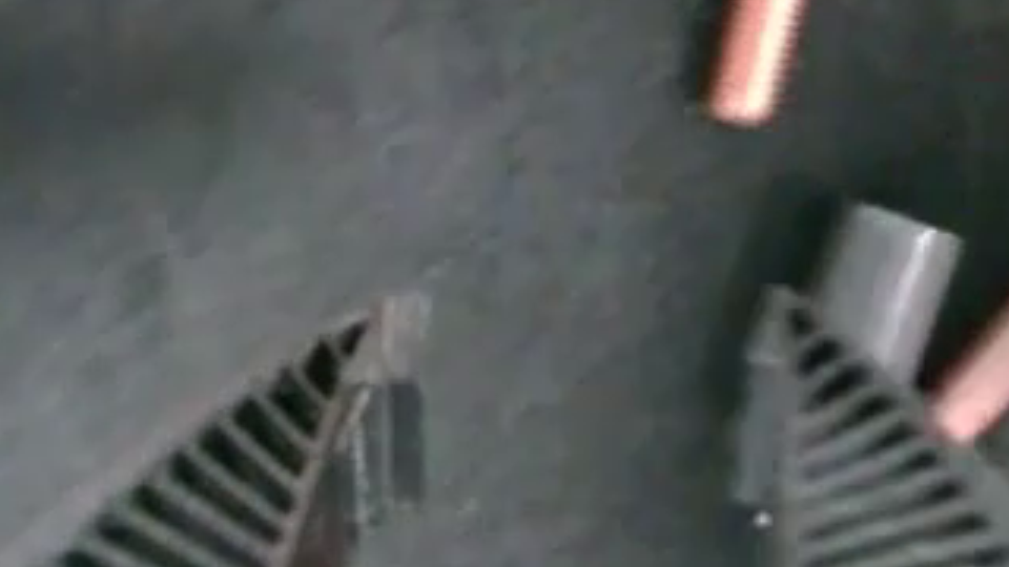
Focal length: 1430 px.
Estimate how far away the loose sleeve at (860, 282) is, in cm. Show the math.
Actual span ≈ 1.6 cm
Edges: (818, 267), (939, 312)
Apparent span = √((939 - 818)² + (312 - 267)²) = 129 px
Depth = focal length · actual span / apparent span = 1430 · 1.6 / 129 = 17.7 cm
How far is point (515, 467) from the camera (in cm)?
18.5
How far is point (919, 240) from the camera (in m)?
0.175
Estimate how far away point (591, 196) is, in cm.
18.2
